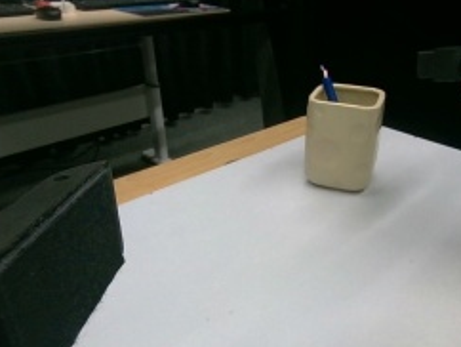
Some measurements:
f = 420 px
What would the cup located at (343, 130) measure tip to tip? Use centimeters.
~12.7 cm
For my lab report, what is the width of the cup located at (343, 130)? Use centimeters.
~7.9 cm
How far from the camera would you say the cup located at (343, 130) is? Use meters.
~0.456 m
